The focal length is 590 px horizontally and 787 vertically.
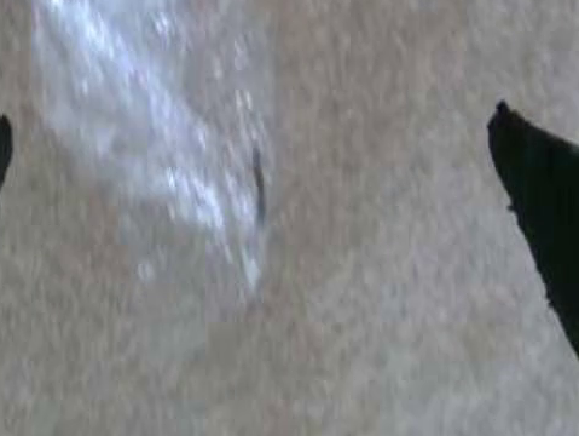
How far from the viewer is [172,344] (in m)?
0.27

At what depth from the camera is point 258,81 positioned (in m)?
0.25

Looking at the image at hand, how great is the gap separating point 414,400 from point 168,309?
16.3 centimetres

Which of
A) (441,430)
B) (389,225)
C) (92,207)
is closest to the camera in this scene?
(92,207)

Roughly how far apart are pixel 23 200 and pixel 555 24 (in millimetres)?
270

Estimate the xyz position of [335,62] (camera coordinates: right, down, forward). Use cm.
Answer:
(2.0, -5.3, 26.6)

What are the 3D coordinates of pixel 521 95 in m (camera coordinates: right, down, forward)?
(0.120, -0.049, 0.325)

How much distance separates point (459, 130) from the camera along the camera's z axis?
31.2 centimetres

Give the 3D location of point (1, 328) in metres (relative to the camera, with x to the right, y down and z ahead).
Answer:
(-0.118, 0.034, 0.231)

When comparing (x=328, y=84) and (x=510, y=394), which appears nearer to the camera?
(x=328, y=84)

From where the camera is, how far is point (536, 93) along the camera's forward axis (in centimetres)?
32.9

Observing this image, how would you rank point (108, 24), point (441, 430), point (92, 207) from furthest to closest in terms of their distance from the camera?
point (441, 430)
point (92, 207)
point (108, 24)

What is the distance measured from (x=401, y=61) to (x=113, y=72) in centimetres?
14.7

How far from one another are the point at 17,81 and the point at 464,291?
25.4 cm

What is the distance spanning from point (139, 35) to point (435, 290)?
0.704ft

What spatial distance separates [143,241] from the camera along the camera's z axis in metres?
0.25

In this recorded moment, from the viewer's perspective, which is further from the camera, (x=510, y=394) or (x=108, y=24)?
(x=510, y=394)

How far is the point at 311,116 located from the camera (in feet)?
0.88

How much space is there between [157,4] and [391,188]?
0.16 m

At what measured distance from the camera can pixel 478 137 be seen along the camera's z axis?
1.048 feet

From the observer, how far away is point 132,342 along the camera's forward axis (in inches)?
10.28

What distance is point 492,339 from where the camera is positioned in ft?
1.23

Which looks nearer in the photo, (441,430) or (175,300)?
(175,300)
